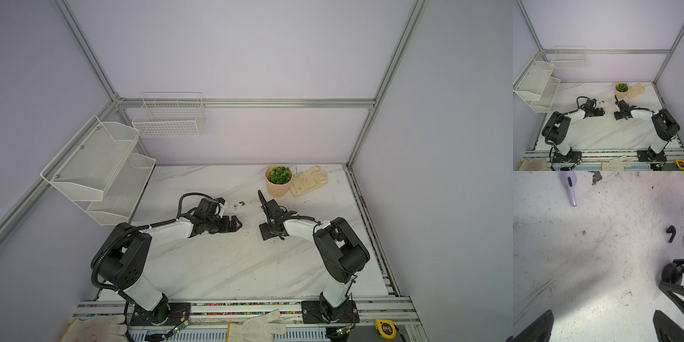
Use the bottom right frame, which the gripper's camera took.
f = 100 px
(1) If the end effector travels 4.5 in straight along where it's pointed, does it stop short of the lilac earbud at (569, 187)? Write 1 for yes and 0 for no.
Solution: 0
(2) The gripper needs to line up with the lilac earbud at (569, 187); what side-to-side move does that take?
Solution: Left 3.4 cm
